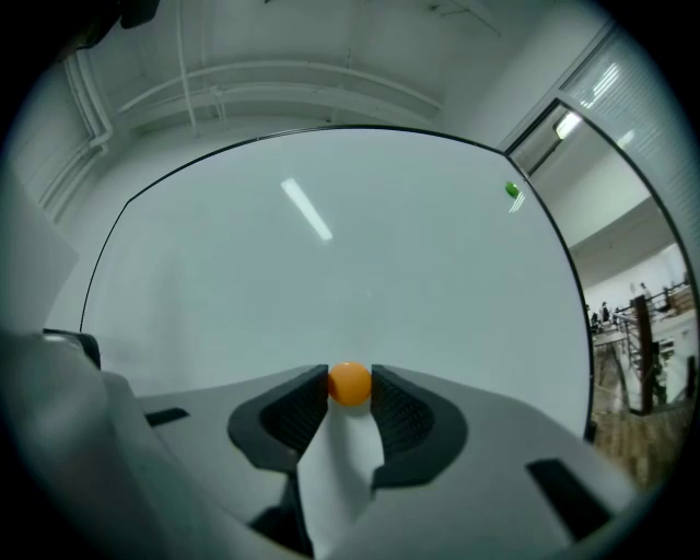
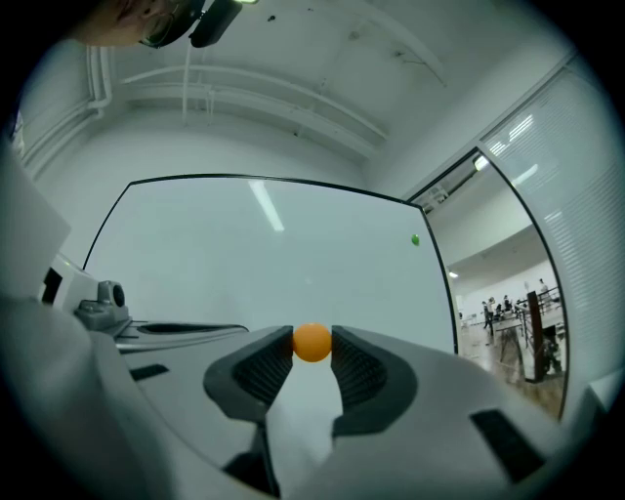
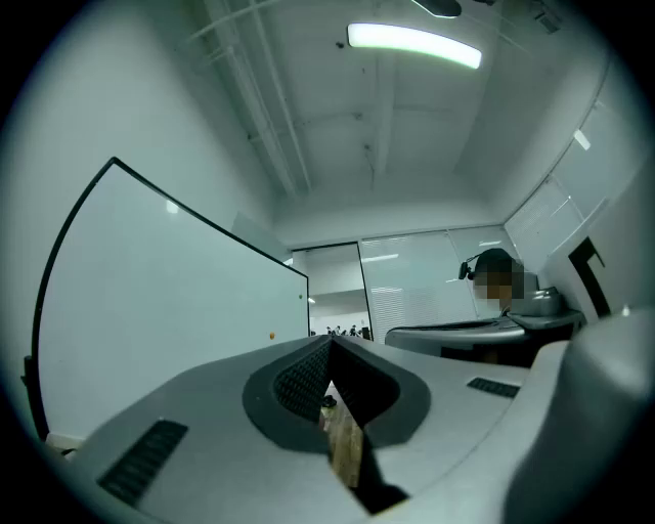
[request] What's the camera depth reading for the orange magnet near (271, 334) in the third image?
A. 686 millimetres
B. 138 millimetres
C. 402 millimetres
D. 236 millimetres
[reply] A
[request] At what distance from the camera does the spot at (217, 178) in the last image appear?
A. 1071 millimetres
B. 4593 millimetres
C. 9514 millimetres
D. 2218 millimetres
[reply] A
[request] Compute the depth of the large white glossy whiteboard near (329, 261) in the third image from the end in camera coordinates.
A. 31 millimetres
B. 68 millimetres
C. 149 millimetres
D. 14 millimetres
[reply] C
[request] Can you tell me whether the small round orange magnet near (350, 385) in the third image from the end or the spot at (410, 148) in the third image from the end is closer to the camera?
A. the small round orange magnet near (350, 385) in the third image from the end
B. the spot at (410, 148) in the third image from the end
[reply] A
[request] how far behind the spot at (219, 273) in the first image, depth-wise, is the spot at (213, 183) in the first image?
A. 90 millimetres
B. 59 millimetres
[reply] B
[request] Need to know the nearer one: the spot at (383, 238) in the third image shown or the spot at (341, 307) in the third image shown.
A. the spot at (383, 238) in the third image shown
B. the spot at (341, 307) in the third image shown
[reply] A
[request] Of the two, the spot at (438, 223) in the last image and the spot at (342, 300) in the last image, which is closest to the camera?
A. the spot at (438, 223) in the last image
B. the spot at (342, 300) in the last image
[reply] A
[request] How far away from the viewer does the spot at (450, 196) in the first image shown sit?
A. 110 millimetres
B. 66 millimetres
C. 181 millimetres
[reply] C
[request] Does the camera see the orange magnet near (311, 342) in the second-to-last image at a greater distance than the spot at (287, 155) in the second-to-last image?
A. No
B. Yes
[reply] A
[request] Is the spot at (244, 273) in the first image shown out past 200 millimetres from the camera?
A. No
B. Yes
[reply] A
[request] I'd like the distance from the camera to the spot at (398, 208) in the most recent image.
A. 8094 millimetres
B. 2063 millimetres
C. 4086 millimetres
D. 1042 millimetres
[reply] B
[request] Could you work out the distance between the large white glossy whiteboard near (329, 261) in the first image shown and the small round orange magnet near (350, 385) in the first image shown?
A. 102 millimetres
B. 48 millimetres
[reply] A
